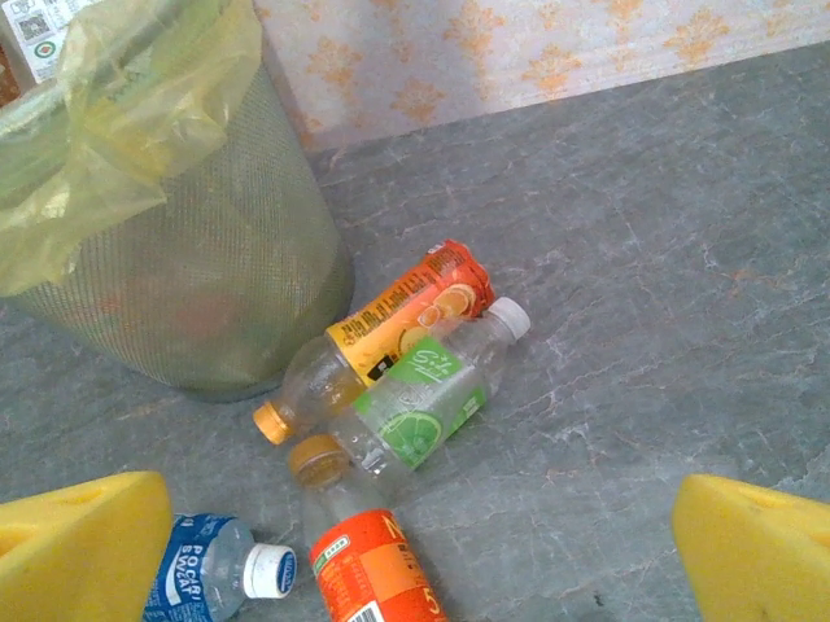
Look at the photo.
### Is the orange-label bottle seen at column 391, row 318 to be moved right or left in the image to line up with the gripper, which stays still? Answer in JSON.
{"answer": "right"}

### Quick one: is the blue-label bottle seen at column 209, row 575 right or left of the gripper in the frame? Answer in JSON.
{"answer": "left"}

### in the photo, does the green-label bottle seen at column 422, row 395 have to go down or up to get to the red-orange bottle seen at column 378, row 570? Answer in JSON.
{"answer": "down"}

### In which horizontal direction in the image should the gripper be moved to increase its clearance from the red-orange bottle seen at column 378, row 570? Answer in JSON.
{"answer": "right"}

